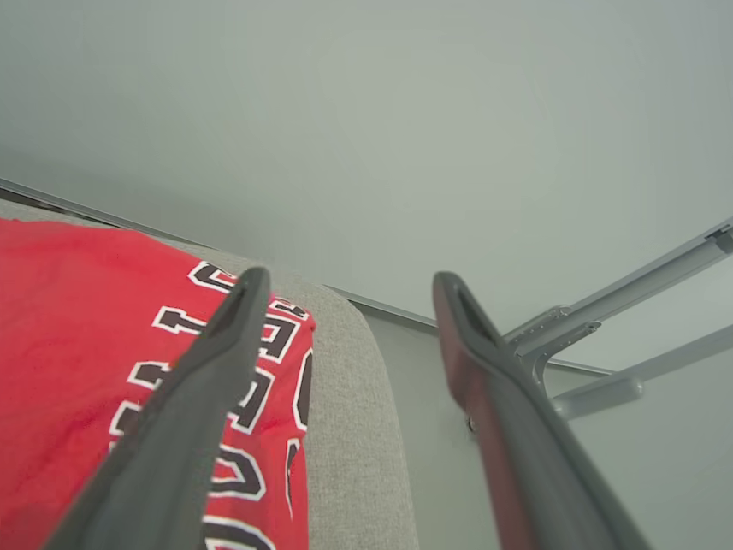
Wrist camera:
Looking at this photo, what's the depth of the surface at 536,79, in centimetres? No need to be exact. It's 45cm away.
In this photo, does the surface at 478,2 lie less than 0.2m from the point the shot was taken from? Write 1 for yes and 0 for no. 0
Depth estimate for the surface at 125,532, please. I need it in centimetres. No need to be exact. The depth is 5cm.
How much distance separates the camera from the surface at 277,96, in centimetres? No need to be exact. 44cm or so.
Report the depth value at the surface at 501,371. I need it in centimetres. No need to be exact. 8cm or so.
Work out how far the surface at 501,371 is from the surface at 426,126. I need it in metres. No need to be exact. approx 0.47m
